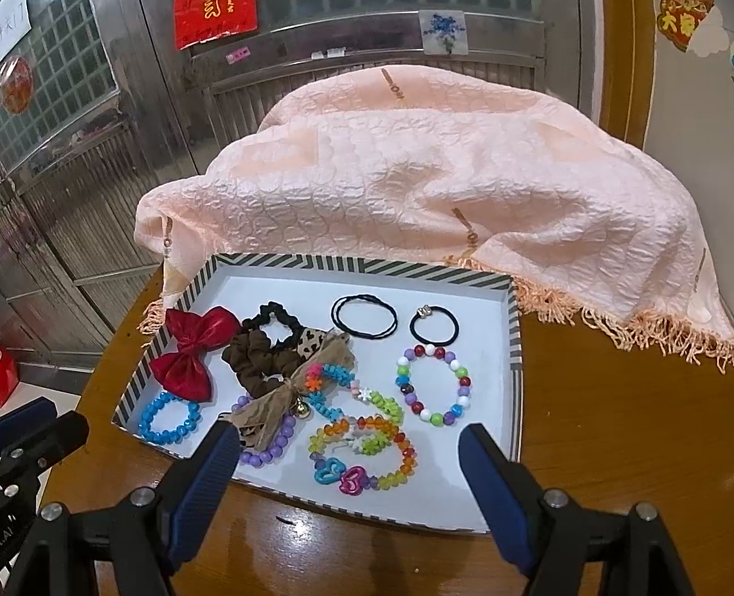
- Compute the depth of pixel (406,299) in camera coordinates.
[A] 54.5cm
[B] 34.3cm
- B
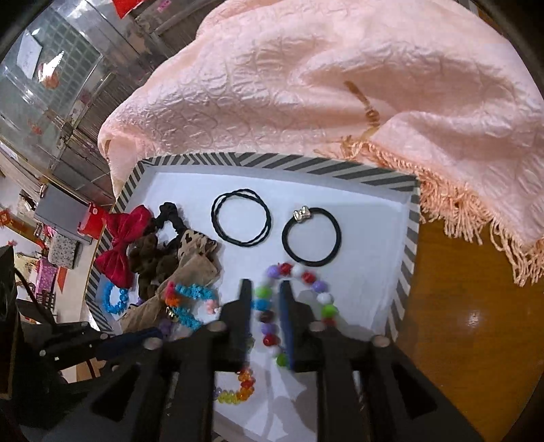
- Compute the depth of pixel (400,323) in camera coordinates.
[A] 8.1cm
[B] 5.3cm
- A
